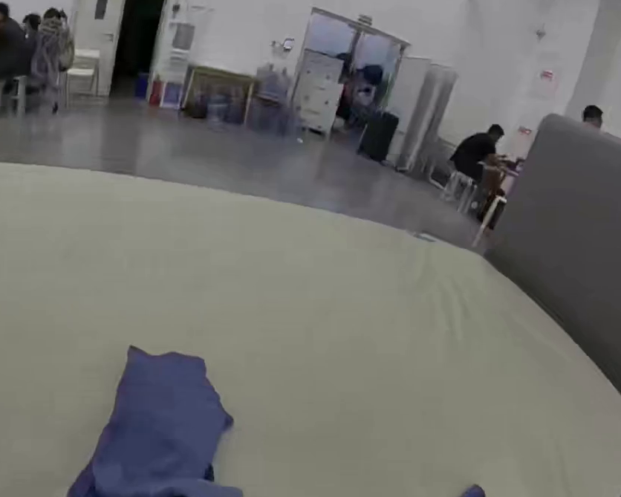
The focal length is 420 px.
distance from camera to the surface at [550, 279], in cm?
106.1 centimetres

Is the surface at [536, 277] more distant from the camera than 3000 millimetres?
no

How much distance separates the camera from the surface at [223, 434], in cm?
35.3 centimetres

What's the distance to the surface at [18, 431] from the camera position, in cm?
26.8 centimetres

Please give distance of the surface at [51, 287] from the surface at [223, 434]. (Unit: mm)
305 millimetres

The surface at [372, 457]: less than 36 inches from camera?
yes

